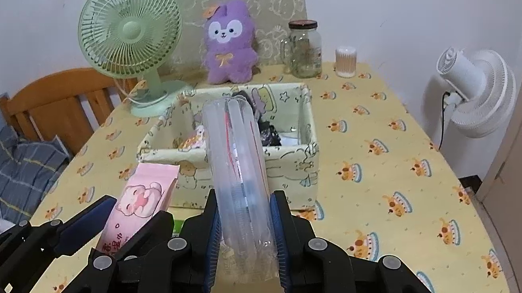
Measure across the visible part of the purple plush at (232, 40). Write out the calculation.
Physical span ≈ 12.0 cm
Endpoints: (205, 42), (252, 40)
Span in the image = √((252 - 205)² + (42 - 40)²) = 47 px
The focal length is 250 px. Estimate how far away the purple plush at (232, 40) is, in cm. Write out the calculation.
Distance from the camera = focal length × physical span / span in the image = 250 × 12.0 / 47 = 63.8 cm
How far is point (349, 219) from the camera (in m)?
0.26
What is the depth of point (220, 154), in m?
0.12
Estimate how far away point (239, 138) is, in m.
0.12
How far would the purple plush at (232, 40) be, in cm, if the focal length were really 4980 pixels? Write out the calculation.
Distance from the camera = focal length × physical span / span in the image = 4980 × 12.0 / 47 = 1271.5 cm
